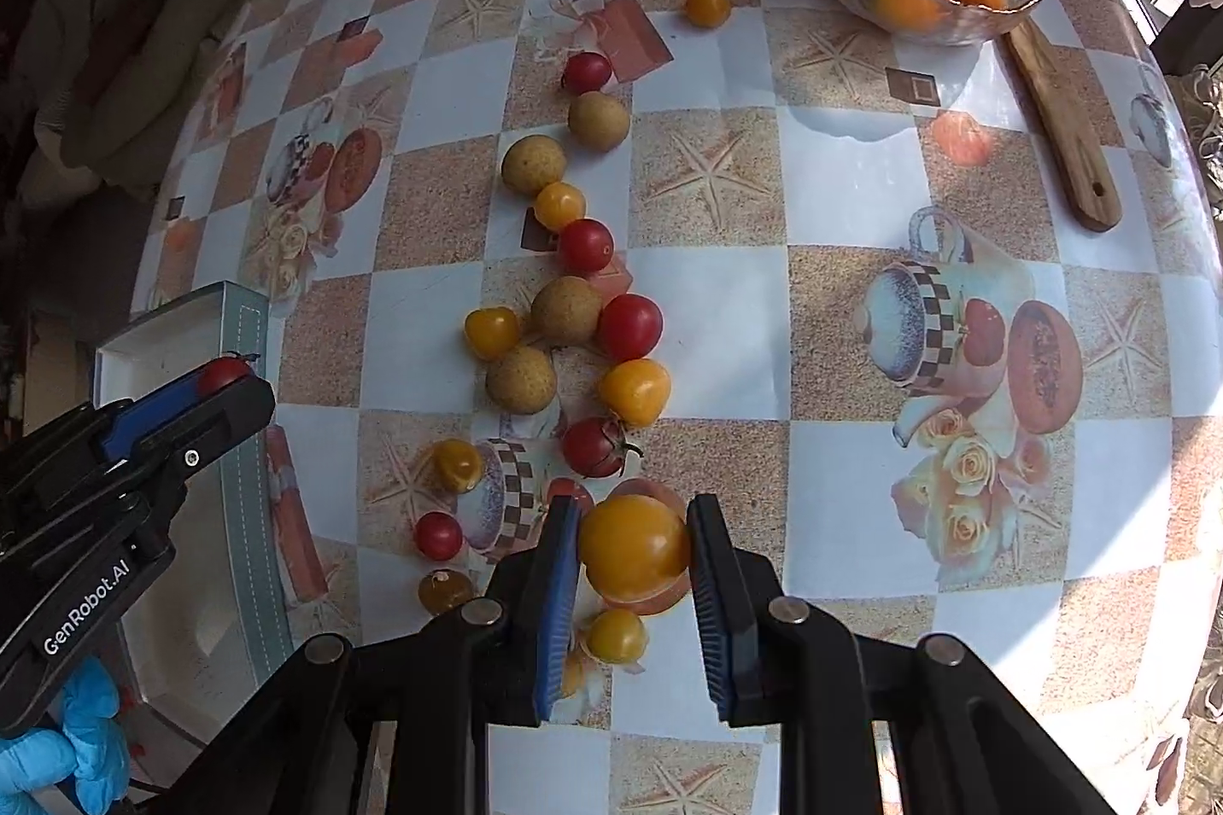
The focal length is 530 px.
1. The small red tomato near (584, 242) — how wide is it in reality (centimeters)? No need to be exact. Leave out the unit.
2
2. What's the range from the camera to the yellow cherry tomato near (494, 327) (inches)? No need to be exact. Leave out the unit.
8
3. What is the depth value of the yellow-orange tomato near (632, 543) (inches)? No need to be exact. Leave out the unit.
4
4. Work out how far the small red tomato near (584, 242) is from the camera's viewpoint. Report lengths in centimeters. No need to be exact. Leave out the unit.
19
